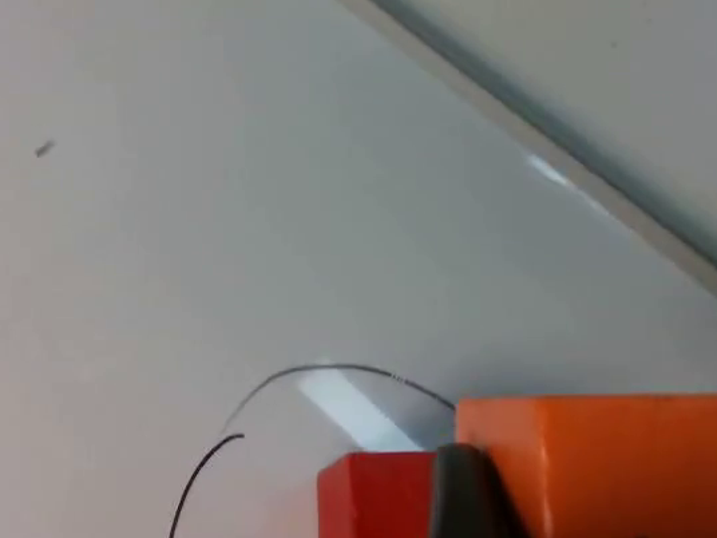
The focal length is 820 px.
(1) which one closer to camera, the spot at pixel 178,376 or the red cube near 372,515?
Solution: red cube near 372,515
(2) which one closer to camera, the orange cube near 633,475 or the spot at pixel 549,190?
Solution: orange cube near 633,475
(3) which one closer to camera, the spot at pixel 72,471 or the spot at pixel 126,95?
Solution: spot at pixel 72,471
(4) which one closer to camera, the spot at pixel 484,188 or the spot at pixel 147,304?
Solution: spot at pixel 147,304
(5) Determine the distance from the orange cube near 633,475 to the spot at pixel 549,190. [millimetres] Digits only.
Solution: 256
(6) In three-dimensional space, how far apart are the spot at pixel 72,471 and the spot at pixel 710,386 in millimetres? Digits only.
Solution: 233
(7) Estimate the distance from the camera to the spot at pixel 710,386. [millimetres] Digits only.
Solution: 318
